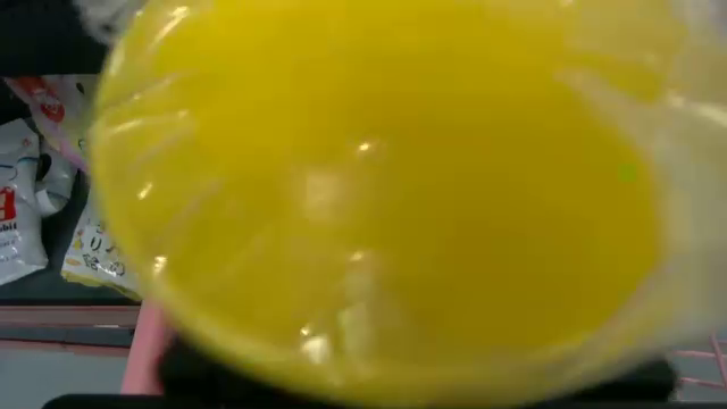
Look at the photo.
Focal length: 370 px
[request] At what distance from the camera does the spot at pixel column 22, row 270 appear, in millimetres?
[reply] Approximately 485 mm.
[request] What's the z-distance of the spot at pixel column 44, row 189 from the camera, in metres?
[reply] Approximately 0.506 m.
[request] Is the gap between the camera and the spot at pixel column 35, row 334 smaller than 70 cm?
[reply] Nope.
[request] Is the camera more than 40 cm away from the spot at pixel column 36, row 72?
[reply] Nope.
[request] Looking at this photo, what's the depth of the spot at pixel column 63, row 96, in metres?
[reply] Approximately 0.287 m.
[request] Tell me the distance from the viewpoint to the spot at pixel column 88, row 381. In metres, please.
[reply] Approximately 0.979 m.
